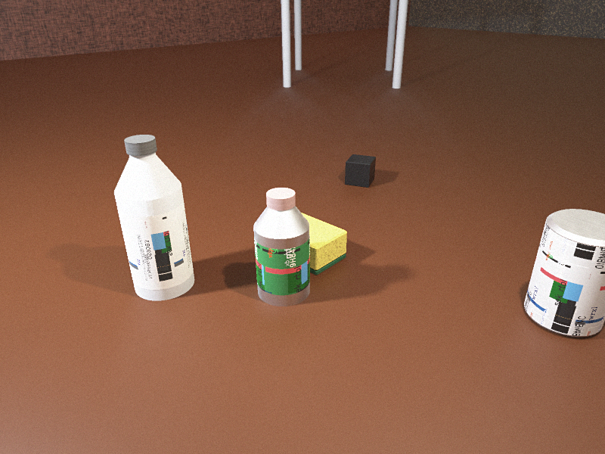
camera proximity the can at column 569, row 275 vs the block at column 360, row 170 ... The can
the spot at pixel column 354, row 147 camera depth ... 39.5 in
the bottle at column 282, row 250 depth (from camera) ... 18.7 in
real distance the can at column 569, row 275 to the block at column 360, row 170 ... 16.5 in
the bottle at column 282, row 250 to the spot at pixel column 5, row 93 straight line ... 60.7 in
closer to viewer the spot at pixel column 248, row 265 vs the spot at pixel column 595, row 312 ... The spot at pixel column 595, row 312
